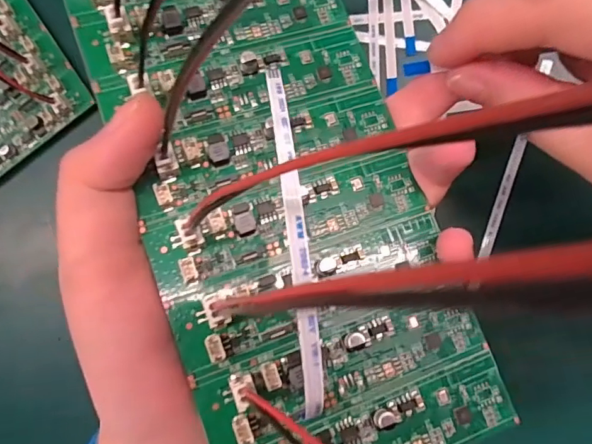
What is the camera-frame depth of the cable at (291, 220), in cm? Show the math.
Edge pixels: (277, 68), (319, 416)
Physical span across the line of sight ~ 8.0 cm
Apparent span = sqrt((319 - 277)**2 + (416 - 68)**2) = 351 px
Focal length ~ 480 px
Distance = focal length * physical span / apparent span = 480 * 8.0 / 351 = 10.9 cm
